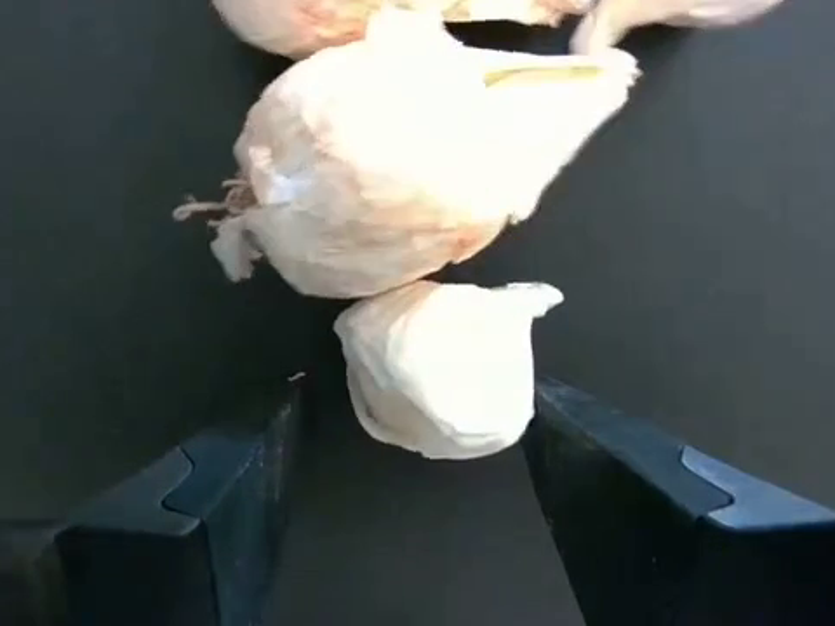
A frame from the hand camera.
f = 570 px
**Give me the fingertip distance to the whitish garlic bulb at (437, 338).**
Approx. 2.9 cm.

